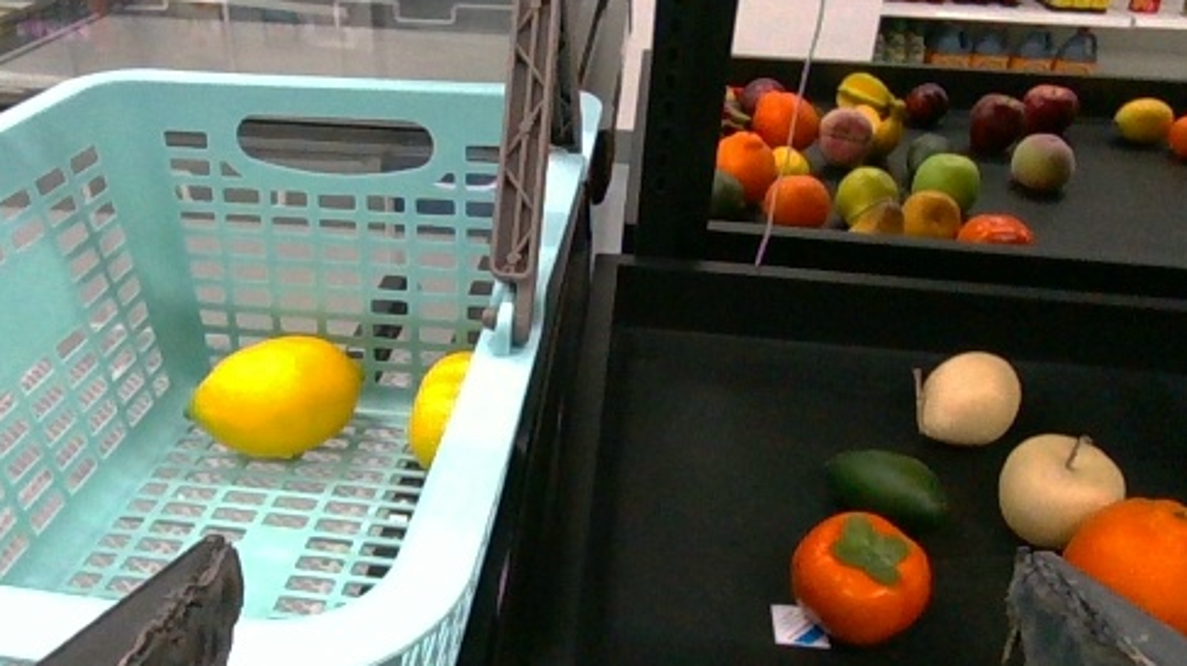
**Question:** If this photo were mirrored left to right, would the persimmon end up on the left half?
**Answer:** Yes.

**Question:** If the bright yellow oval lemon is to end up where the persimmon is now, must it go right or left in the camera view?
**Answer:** Right.

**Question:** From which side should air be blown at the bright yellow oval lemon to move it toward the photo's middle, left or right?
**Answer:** Left.

